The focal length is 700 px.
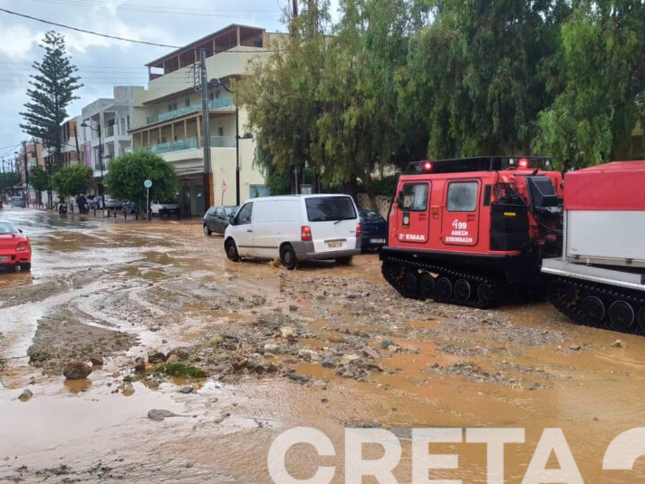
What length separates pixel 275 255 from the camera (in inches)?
729

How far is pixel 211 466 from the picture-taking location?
535 centimetres

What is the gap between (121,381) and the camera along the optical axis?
25.6 ft

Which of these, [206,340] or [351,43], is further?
[351,43]

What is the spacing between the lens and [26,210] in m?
78.2

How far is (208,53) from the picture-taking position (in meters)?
57.2

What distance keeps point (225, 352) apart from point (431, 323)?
369 cm

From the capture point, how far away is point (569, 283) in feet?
34.3

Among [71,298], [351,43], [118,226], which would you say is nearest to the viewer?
[71,298]

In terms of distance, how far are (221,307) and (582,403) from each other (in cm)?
715

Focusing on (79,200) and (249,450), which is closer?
(249,450)

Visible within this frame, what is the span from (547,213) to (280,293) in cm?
548

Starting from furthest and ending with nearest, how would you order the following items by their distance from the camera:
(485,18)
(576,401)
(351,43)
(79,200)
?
(79,200) > (351,43) > (485,18) > (576,401)

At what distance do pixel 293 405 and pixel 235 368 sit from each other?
147 centimetres

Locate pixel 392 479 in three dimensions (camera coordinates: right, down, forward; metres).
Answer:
(0.51, 1.73, 5.01)

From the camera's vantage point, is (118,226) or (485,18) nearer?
(485,18)

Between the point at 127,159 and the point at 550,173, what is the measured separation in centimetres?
3687

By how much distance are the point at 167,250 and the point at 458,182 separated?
14.1 meters

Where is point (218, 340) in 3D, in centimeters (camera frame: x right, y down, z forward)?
(-139, 132, 934)

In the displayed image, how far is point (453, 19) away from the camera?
17852 mm

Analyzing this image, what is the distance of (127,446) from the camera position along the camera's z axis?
5.82 m

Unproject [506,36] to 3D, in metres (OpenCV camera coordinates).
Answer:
(4.68, -5.20, 17.78)

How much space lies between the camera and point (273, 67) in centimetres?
2764
